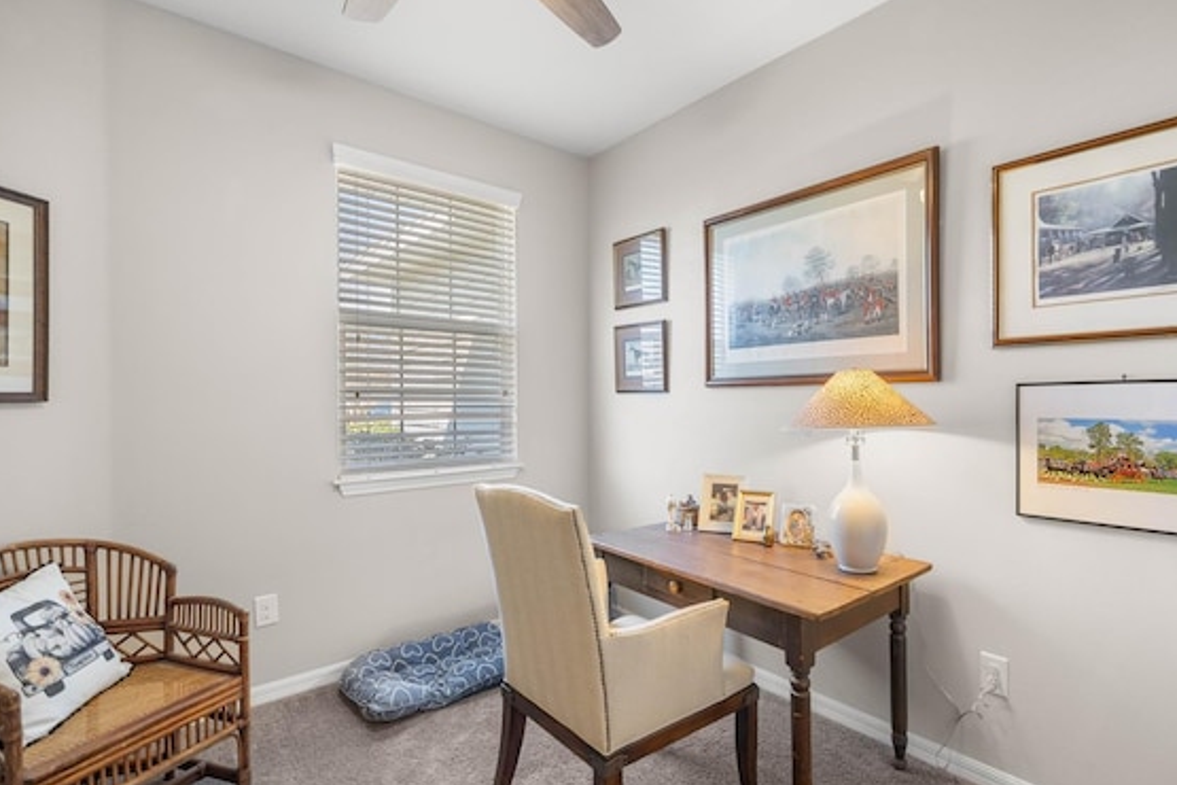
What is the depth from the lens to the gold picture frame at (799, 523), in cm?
211.7
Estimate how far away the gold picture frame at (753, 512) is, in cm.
220.1
